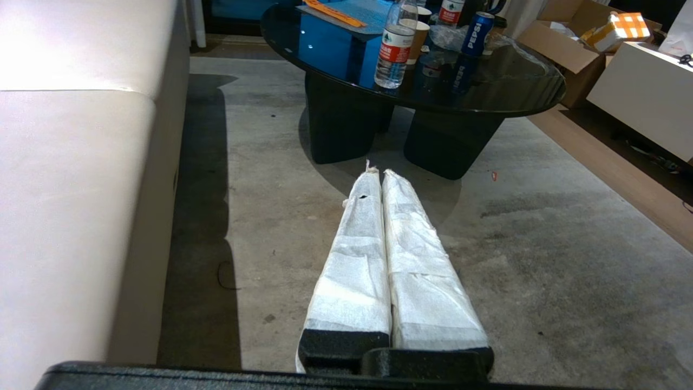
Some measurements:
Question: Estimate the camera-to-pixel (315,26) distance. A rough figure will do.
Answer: Approximately 4 feet.

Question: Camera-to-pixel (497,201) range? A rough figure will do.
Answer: Approximately 4 feet.

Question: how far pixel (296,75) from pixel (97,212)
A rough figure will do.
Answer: Approximately 5 feet.

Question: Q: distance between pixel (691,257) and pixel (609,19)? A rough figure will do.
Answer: Approximately 4 feet.

